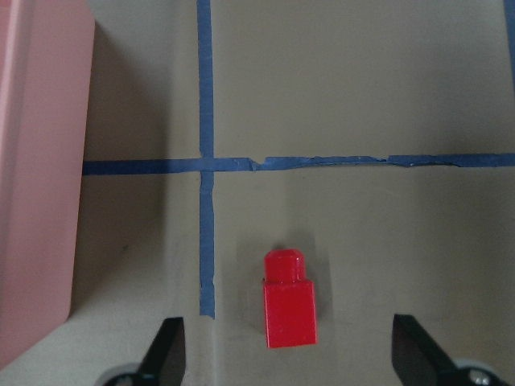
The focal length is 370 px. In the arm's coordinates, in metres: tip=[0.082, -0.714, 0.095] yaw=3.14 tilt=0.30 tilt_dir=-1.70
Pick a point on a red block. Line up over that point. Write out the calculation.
Red block: pixel (290, 314)
Spot straight below the gripper: (275, 308)
Offset right in the picture ~ 0.010 m
Offset up in the picture ~ -0.003 m
Picture right, in the arm's axes = (cos(yaw), sin(yaw)) = (cos(3.14), sin(3.14)) = (-1.000, 0.002)
Picture up, in the arm's axes = (-sin(yaw), cos(yaw)) = (-0.002, -1.000)
Move = offset right * picture right + offset up * picture up = 0.010 * (-1.000, 0.002) + (-0.003) * (-0.002, -1.000) = (-0.010, 0.003) m
New position = tip + move = (0.082, -0.714) + (-0.010, 0.003) = (0.072, -0.711) m
Distance to move = sqrt((-0.010)**2 + 0.003**2) = 0.010 m
Lined up before the move (within 0.02 m)? 0.010 < 0.02, so yes
